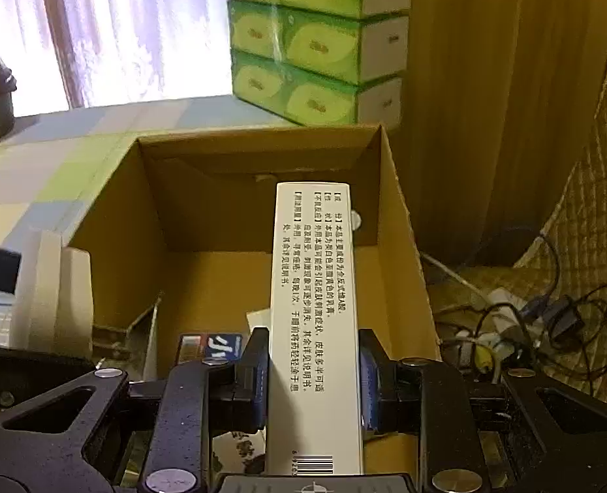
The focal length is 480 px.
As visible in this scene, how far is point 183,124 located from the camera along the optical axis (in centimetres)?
69.7

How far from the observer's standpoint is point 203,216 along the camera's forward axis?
444 mm

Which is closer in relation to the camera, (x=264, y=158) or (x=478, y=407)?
(x=478, y=407)

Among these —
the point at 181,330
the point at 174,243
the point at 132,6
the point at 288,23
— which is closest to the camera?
the point at 181,330

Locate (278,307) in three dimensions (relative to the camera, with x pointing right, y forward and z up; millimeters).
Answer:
(-7, 132, -17)

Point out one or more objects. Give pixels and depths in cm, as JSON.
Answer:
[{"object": "long white carton", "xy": [312, 295], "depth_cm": 13.4}]

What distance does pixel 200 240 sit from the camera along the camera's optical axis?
463mm

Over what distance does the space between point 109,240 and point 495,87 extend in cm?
69.1

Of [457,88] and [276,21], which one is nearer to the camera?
[276,21]

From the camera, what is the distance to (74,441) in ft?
0.21

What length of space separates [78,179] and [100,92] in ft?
3.91

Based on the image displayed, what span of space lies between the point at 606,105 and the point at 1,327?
0.88 m

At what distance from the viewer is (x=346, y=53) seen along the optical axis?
0.54 meters

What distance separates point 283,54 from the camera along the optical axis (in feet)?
2.03

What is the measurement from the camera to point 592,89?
2.493 feet

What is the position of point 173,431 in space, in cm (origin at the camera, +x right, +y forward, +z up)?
(-2.1, 7.1, -2.9)

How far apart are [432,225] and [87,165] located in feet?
2.15

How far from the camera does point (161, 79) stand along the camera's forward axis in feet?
5.27
